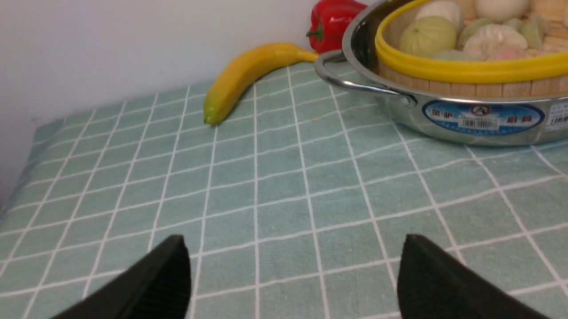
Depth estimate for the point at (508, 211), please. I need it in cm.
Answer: 27.9 centimetres.
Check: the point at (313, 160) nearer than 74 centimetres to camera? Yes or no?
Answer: Yes.
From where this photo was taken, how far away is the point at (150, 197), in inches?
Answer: 15.1 inches.
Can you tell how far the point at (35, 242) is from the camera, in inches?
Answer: 14.6 inches.
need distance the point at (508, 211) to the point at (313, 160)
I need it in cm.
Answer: 16.2 centimetres.
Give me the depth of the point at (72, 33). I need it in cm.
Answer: 50.7 centimetres.
